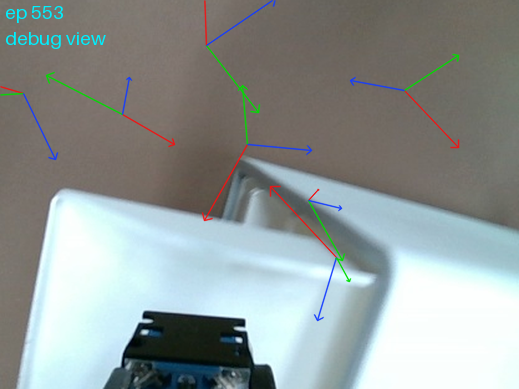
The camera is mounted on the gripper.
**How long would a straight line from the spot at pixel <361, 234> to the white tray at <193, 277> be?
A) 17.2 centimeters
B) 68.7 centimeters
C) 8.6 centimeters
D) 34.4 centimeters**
C)

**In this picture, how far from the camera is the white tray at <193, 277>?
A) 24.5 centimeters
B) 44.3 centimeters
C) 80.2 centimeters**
A)

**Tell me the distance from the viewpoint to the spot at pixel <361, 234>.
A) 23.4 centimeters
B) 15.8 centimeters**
A)

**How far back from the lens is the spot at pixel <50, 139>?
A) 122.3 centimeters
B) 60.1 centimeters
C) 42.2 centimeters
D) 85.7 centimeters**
C)

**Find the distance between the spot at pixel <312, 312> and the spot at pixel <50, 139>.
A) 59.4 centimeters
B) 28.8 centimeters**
B)

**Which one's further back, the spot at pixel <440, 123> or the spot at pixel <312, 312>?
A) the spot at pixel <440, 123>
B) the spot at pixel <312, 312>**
A)

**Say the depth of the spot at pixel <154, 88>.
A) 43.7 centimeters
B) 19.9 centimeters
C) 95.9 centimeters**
A)

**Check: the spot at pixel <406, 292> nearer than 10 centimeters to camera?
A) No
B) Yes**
A)

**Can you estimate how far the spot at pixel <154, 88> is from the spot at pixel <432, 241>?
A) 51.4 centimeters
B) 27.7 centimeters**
B)

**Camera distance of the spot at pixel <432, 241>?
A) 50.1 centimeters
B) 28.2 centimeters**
B)

